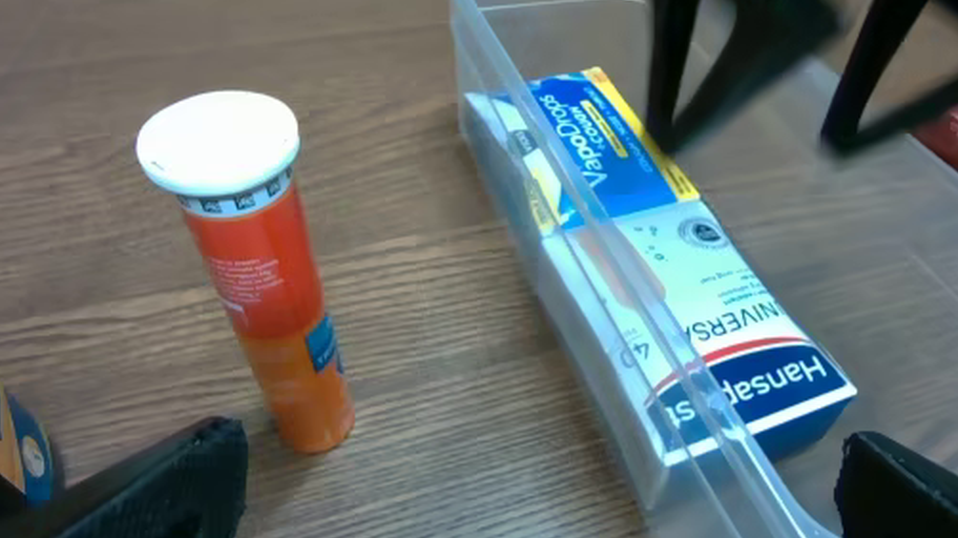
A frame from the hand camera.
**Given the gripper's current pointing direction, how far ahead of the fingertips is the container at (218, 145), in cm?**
6.0 cm

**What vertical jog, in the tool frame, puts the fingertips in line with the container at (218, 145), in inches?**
up by 1.2 in

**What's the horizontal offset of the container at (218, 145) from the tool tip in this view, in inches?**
left by 2.8 in

